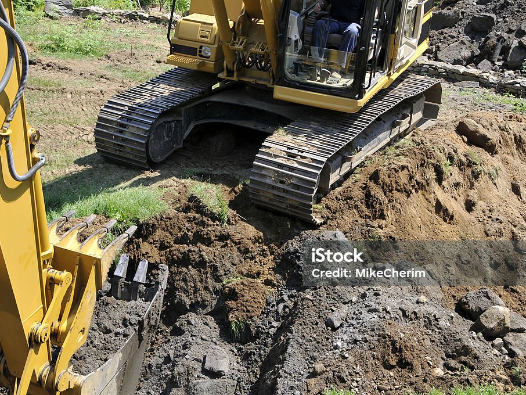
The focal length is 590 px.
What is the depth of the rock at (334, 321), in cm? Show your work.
Opposite edges: (343, 311), (330, 328)
Real size: about 18.2 cm
Apparent size = sqrt((343 - 330)^2 + (328 - 311)^2) = 21 px
Distance from the camera = focal length * real size / apparent size = 590 * 18.2 / 21 = 511.3 cm
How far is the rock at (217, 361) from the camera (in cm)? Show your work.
Opposite edges: (215, 346), (215, 375)
Real size: about 24.0 cm
Apparent size = 375 - 346 = 29 px
Distance from the camera = focal length * real size / apparent size = 590 * 24.0 / 29 = 488.3 cm
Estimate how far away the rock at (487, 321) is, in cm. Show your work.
Opposite edges: (470, 327), (510, 327)
Real size: about 32.3 cm
Apparent size = 510 - 470 = 40 px
Distance from the camera = focal length * real size / apparent size = 590 * 32.3 / 40 = 476.4 cm
